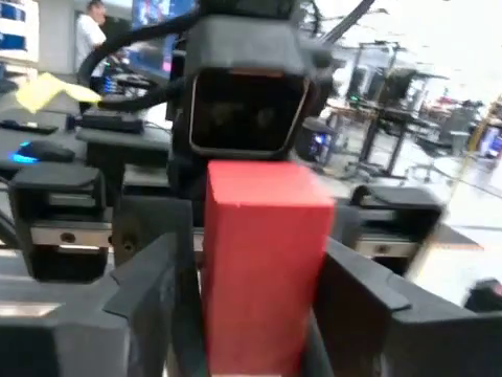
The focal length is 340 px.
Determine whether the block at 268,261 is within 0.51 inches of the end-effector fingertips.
no
